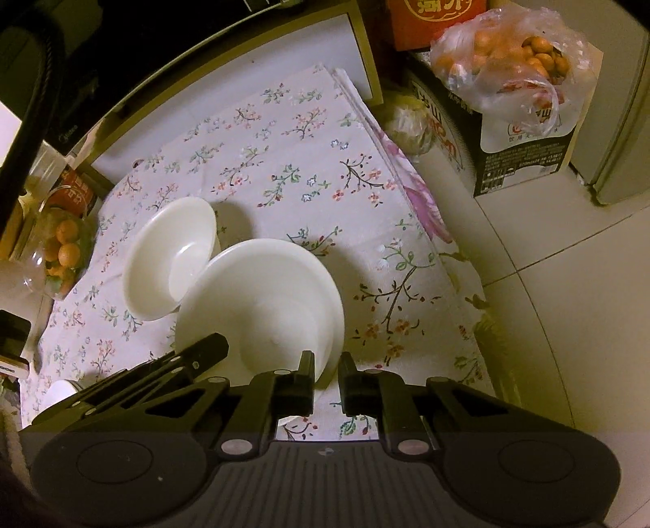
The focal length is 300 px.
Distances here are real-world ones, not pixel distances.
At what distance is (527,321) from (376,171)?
15.96 inches

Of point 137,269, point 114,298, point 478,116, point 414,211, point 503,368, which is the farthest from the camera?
point 478,116

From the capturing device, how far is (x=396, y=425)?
0.062 metres

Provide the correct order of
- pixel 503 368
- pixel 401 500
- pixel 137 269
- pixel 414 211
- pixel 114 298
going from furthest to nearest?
pixel 114 298
pixel 137 269
pixel 414 211
pixel 503 368
pixel 401 500

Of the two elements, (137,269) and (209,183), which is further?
(209,183)

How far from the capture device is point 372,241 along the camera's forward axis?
0.223 metres

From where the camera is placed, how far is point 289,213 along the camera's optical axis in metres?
0.262

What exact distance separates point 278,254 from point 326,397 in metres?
0.101

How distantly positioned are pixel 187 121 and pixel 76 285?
0.996 feet

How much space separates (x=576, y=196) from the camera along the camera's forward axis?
0.477m

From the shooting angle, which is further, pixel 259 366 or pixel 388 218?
pixel 388 218

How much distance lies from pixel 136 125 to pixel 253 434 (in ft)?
1.637

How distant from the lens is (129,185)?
37.8 cm

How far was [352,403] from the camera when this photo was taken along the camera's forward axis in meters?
0.095

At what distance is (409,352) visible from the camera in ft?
0.615

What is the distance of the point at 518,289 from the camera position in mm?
468

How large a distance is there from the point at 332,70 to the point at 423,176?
34.1 centimetres

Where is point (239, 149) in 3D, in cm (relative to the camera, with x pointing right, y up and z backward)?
(-10.5, 16.3, -32.4)

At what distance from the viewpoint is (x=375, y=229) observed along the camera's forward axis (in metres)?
0.226

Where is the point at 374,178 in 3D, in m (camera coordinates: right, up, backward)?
(0.040, 0.090, -0.241)

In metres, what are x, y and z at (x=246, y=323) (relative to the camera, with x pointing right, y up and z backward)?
(-0.053, -0.025, -0.193)

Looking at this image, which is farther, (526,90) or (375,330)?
(526,90)

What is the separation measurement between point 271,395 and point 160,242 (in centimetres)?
25.2
